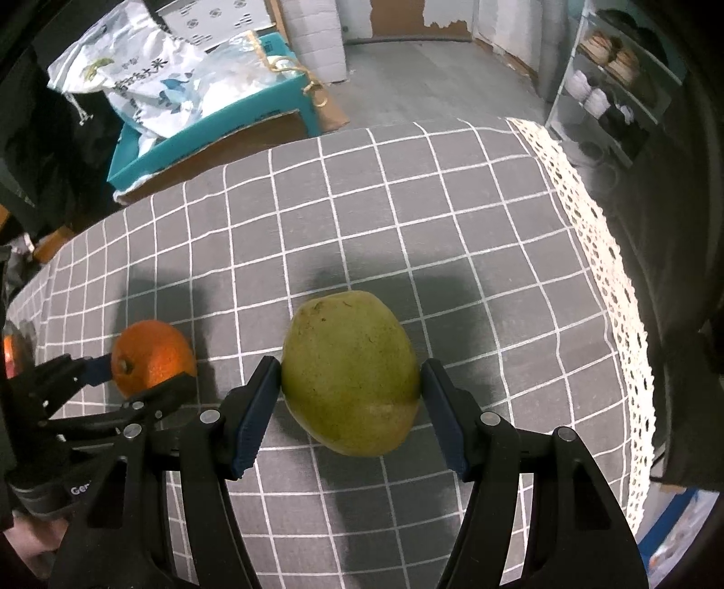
(1) quick check: the yellow-green fruit or the orange at (x=152, y=350) closer to cam? Answer in a sentence.
Solution: That's the yellow-green fruit.
(2) width of the yellow-green fruit? A rough figure will do. Tell me briefly.
Solution: Around 6 cm, I'd say.
(3) Tell me how far it is between the orange at (x=152, y=350) and the yellow-green fruit at (x=350, y=371). A rough figure will do. Tell me briefly.
Solution: roughly 13 cm
